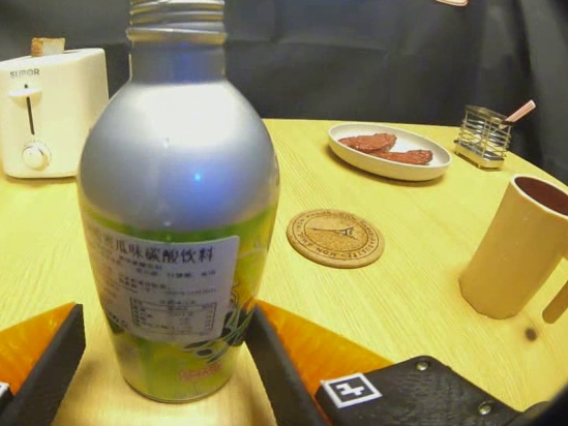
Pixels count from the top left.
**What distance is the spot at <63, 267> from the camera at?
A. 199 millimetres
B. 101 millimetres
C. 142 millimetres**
A

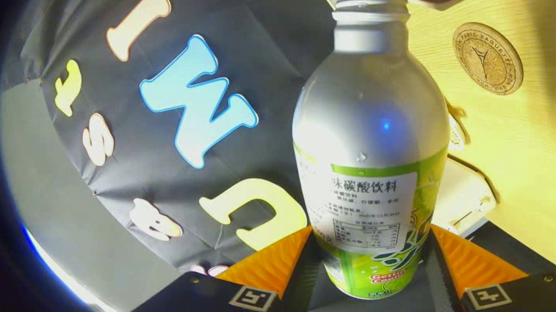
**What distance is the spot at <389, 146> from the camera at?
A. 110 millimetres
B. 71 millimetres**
B

